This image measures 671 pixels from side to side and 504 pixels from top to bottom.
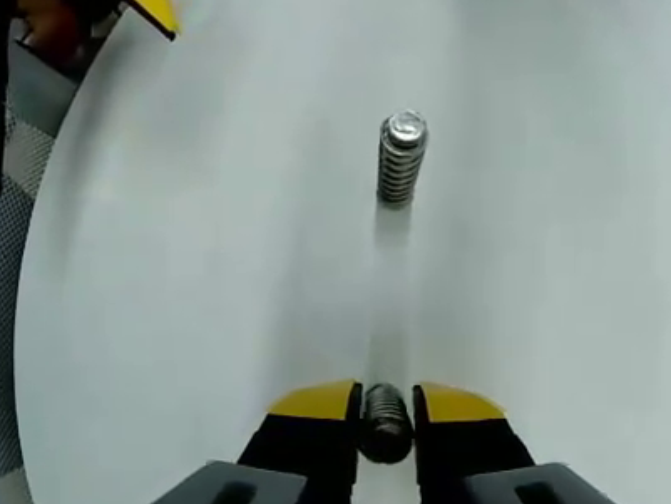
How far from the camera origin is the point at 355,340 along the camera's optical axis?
5.77 inches

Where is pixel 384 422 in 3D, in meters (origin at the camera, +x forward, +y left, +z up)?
(0.095, -0.013, -0.050)

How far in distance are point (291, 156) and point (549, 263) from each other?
0.134 metres

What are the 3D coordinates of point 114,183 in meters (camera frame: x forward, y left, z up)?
(0.177, 0.131, 0.037)

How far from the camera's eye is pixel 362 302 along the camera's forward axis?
0.150 meters

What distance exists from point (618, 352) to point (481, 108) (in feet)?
0.486

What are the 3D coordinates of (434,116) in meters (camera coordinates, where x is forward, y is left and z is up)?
(0.166, -0.049, 0.069)

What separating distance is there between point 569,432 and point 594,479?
3.8cm

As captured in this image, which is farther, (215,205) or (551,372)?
(215,205)

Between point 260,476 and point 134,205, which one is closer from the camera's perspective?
point 260,476

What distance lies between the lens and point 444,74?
172 mm

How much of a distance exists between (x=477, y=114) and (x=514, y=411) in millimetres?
148

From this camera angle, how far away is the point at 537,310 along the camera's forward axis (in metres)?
0.140

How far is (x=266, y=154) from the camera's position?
0.556ft

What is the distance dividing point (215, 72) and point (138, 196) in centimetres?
8.6

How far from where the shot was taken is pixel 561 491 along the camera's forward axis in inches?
1.77

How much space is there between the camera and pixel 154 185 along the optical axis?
0.568 ft

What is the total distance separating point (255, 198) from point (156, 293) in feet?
0.226

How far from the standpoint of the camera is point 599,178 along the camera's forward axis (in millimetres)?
150

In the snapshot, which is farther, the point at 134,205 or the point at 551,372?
the point at 134,205

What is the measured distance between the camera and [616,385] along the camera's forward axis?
127 millimetres
